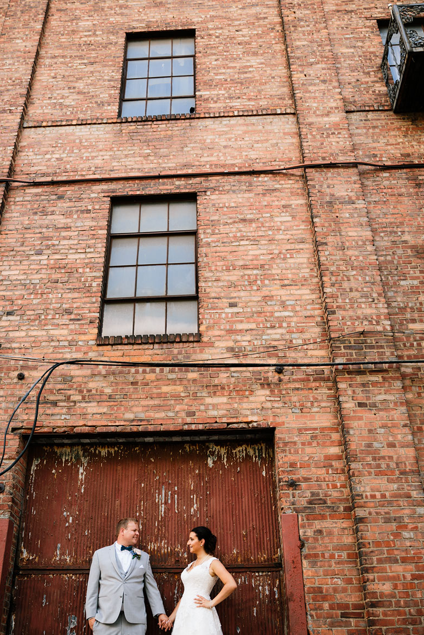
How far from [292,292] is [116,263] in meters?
2.24

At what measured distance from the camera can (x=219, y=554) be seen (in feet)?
17.7

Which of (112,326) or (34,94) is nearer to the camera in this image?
(112,326)

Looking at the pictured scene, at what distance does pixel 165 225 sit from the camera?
7.37 m

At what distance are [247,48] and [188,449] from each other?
246 inches

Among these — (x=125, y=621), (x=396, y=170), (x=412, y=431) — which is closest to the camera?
(x=125, y=621)

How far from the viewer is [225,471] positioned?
5.79 metres

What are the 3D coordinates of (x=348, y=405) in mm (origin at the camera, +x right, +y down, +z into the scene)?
(1392, 903, 5734)

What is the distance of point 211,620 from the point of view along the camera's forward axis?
449 centimetres

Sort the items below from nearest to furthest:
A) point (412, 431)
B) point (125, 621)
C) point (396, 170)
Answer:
point (125, 621) < point (412, 431) < point (396, 170)

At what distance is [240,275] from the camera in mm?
6725

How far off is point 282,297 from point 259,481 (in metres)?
2.11

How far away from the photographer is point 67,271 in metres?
6.81

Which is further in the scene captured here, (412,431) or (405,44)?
(405,44)

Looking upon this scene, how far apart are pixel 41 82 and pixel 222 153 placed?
3.09 metres

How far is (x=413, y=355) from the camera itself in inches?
247

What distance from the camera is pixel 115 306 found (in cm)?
678

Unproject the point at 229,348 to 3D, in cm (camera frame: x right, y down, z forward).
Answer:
(19, 35, 624)

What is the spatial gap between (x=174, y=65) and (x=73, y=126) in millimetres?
2074

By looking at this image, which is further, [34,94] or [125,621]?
[34,94]

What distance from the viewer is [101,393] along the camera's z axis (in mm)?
5976

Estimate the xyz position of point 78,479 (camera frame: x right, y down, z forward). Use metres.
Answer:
(-1.41, 1.71, 5.79)

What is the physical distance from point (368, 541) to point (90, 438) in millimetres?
2940
